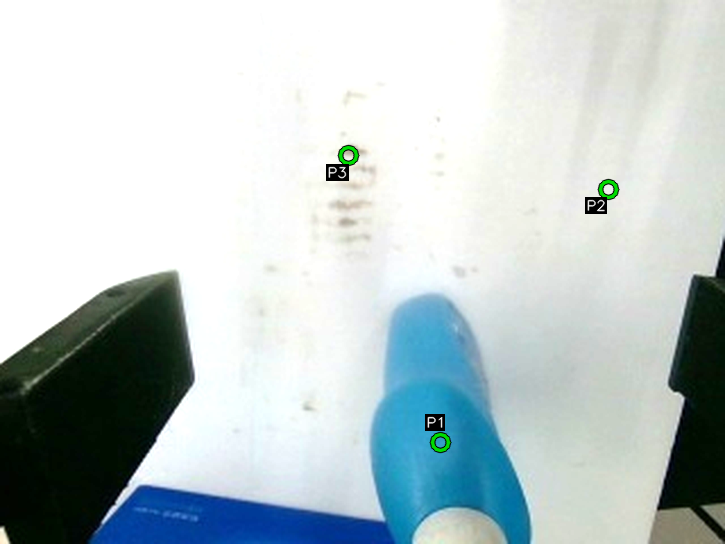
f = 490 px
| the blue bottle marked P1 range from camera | 177 millimeters |
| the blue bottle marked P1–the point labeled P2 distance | 210 millimeters |
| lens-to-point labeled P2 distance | 301 millimeters |
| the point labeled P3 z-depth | 315 millimeters |
